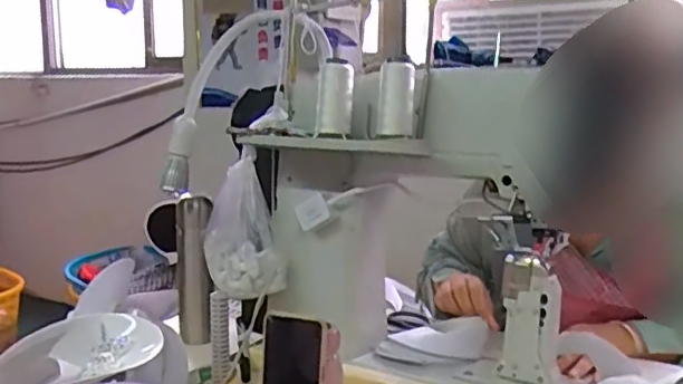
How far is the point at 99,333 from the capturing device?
60.6 cm

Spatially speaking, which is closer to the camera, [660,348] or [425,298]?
[660,348]

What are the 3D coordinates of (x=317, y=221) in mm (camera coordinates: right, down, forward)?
(-35, 43, 960)

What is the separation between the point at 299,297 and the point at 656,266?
63.2 centimetres

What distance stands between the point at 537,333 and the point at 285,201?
40.4cm

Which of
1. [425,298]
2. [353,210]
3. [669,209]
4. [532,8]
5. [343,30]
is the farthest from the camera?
[532,8]

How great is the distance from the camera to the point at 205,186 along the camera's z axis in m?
1.05

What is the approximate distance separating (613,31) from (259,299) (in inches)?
26.44

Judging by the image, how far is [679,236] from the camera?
1162 millimetres

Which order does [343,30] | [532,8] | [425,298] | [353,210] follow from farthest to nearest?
[532,8], [343,30], [425,298], [353,210]

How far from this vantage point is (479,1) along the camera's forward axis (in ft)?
7.64

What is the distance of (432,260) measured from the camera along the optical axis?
1303mm

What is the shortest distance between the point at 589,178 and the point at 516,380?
1.055 ft

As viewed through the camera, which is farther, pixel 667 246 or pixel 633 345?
pixel 667 246

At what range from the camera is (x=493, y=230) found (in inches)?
35.22

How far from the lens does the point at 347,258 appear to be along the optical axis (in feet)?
3.25

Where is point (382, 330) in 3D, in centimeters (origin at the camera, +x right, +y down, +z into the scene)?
(6.4, 21.9, 103.7)

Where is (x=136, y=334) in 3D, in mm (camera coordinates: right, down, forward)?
(-186, 129, 596)

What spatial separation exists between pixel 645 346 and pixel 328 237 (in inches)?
20.71

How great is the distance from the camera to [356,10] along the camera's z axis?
2.10 meters

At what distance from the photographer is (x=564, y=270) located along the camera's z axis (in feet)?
3.71

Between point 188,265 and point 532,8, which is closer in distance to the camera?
point 188,265

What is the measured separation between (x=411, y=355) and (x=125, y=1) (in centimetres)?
204.2
